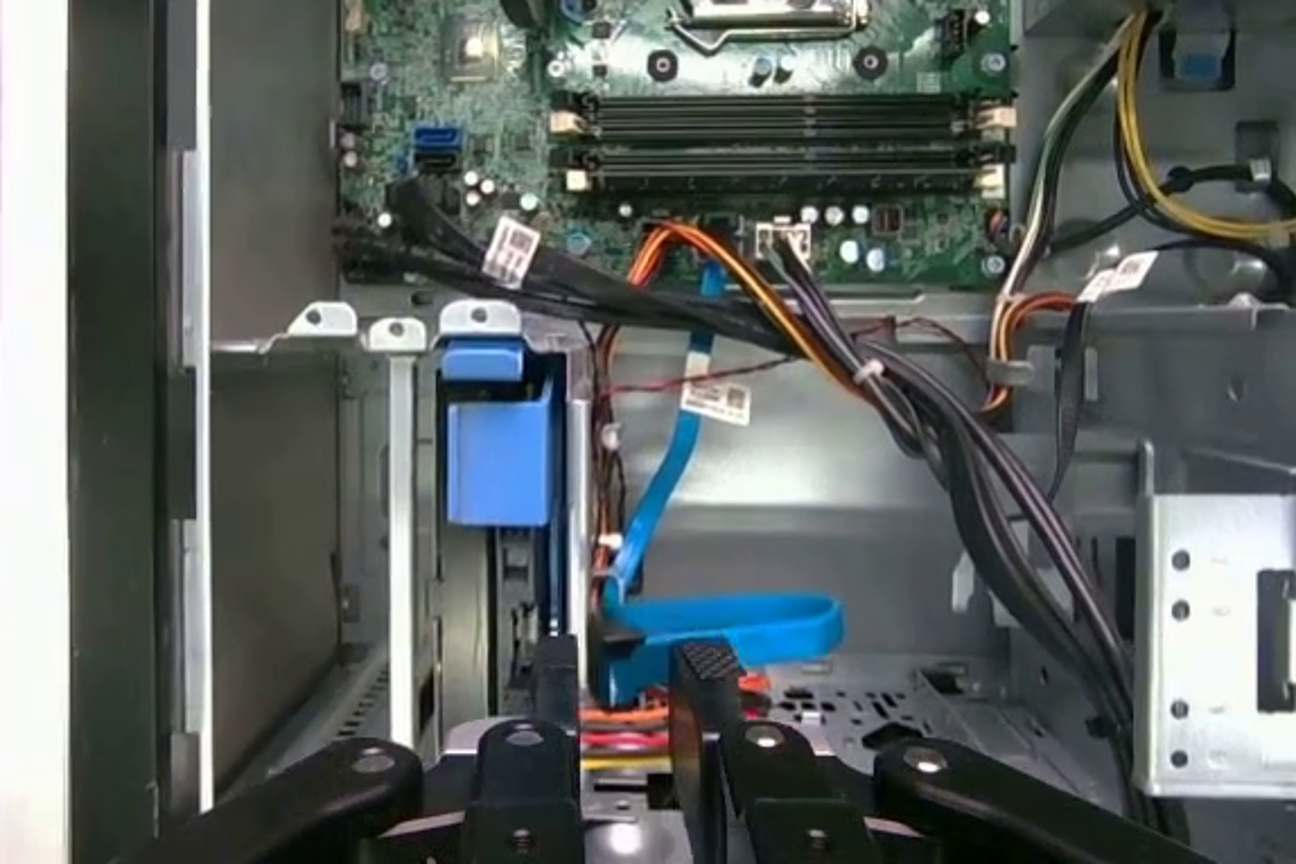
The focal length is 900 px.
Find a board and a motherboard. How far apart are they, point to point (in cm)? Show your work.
Board: pixel (432, 53), depth ~ 33.8 cm
Motherboard: pixel (714, 5), depth ~ 32.6 cm
Difference across the image ~ 10.6 cm
Depth difference = 33.8 - 32.6 = 1.2 cm
Total distance = sqrt(difference across the image**2 + depth difference**2) = sqrt(10.6**2 + 1.2**2) = 10.7 cm
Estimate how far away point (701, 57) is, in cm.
33.1
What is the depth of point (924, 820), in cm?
10.4
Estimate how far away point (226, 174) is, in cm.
23.4
